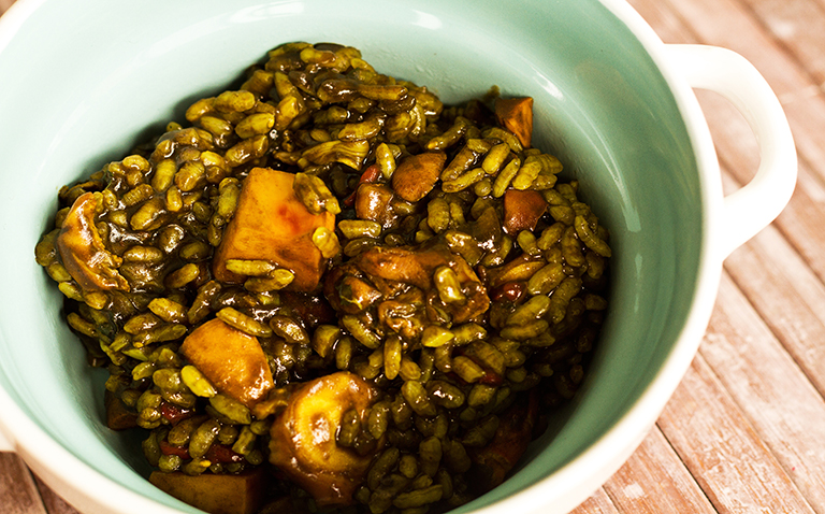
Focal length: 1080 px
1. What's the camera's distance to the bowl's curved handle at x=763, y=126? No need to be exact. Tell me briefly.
17 cm from the camera.
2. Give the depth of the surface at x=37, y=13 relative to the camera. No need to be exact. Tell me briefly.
Roughly 18 cm.
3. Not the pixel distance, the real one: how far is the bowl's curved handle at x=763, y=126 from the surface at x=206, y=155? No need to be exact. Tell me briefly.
Roughly 9 cm.
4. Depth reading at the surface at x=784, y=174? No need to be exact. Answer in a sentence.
Its depth is about 17 cm.
